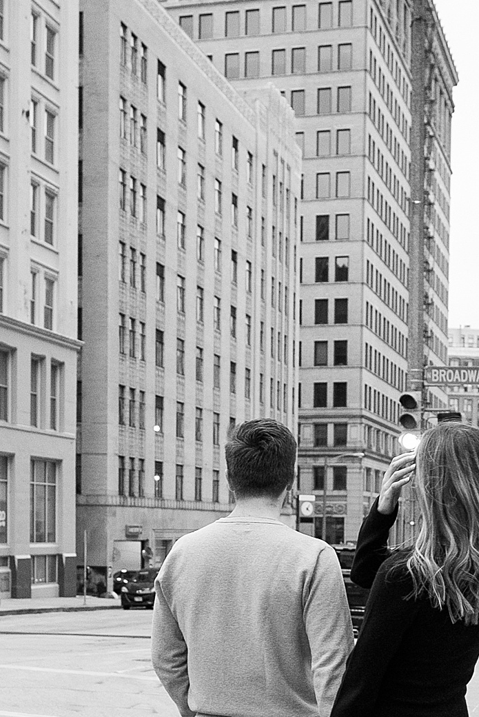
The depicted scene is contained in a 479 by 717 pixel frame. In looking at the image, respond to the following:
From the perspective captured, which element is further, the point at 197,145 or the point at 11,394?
the point at 197,145

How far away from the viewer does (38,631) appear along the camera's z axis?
86.2ft

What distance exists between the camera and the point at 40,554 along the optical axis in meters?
51.2

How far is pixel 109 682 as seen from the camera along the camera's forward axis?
15.5 m

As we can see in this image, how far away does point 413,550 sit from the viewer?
11.5 feet

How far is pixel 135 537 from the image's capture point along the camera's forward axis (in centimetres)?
6189

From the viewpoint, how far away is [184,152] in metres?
71.6

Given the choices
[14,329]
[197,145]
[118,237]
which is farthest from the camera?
[197,145]

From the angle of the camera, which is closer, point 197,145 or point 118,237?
point 118,237

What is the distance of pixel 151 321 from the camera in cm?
6649

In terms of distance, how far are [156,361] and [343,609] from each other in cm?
6354

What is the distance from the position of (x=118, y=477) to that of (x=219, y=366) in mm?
18136

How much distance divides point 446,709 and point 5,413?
46.3 meters

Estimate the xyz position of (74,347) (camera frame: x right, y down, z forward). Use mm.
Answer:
(-6834, -435, 54219)

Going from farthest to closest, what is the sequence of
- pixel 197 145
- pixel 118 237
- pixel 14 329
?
pixel 197 145 → pixel 118 237 → pixel 14 329

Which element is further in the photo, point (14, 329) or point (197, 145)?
point (197, 145)

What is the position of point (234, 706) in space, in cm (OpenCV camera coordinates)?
(-1, 104, 382)

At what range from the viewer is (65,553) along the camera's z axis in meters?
53.2

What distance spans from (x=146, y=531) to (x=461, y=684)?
60575mm

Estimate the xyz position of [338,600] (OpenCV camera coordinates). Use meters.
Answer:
(0.29, 0.71, 3.79)

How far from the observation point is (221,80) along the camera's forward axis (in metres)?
79.3

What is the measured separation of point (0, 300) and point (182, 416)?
79.8 ft

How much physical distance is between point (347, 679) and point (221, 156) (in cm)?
7579
